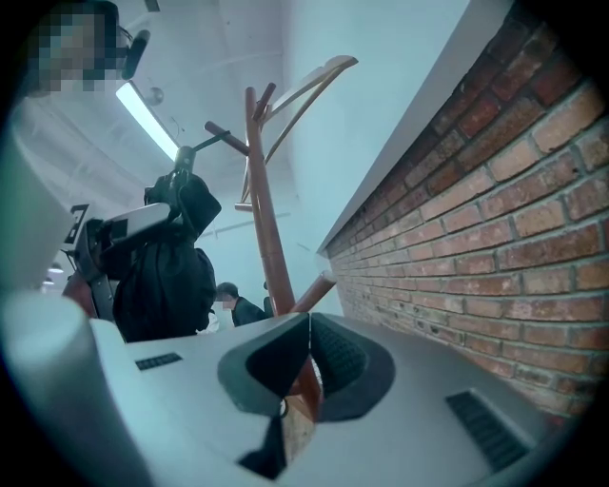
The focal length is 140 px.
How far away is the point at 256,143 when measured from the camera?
0.230 meters

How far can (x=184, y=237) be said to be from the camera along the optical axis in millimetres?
118

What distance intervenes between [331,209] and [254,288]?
1615mm

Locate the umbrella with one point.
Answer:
[167, 277]

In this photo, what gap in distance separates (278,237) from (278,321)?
0.446ft

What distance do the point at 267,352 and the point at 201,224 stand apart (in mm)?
160

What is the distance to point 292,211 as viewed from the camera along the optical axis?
7.217ft

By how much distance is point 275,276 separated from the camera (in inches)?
7.35

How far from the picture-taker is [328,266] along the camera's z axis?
1934 mm

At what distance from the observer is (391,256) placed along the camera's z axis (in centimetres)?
59.0

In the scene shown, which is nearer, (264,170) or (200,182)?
(200,182)

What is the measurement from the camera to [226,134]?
19.5 centimetres

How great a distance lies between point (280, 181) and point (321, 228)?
60.31 inches

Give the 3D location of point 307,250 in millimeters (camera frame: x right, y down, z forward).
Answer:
(-3, 124, 2066)

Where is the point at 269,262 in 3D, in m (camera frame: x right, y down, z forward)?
(-0.052, 0.029, 0.191)

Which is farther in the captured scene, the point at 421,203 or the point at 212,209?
the point at 421,203

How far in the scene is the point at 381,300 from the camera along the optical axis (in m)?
0.749
